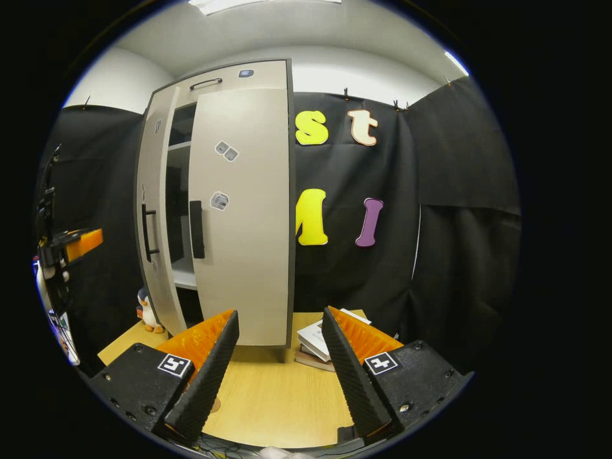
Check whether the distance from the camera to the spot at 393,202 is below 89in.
Yes.

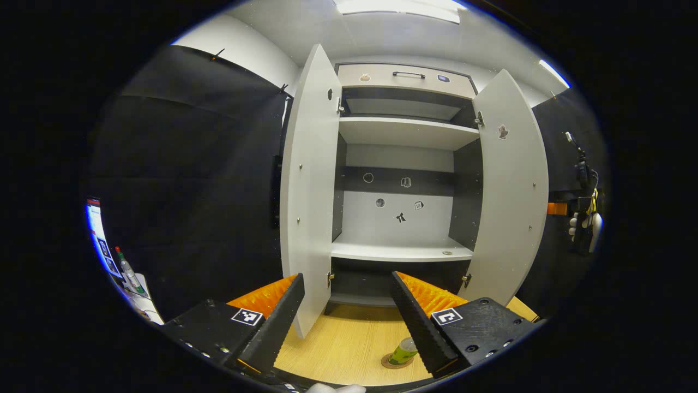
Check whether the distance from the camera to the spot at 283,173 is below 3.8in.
No.

